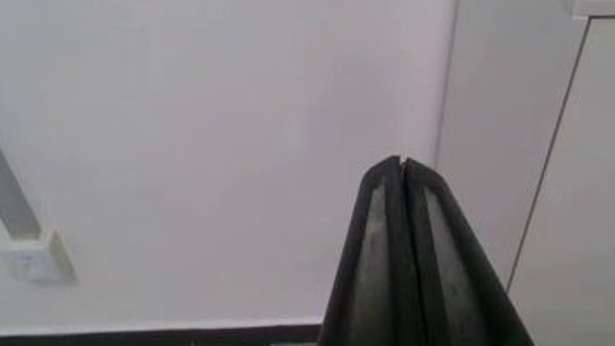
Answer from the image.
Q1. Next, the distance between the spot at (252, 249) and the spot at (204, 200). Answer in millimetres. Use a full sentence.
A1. From the spot at (252, 249) to the spot at (204, 200) it is 129 mm.

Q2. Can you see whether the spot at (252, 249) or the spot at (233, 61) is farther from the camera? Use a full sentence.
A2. Out of the spot at (252, 249) and the spot at (233, 61), the one further from the camera is the spot at (252, 249).

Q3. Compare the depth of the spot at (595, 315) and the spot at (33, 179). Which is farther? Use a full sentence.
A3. From the camera's viewpoint, the farther of the spot at (595, 315) and the spot at (33, 179) is the spot at (33, 179).

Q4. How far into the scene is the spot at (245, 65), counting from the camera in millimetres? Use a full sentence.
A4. From where the picture was taken, the spot at (245, 65) is about 731 mm away.

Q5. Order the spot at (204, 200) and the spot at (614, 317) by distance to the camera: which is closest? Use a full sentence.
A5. Between the spot at (204, 200) and the spot at (614, 317), the one that comes first in depth is the spot at (614, 317).

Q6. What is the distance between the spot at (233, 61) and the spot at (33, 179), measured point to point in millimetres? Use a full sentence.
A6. The straight-line distance between the spot at (233, 61) and the spot at (33, 179) is 361 mm.

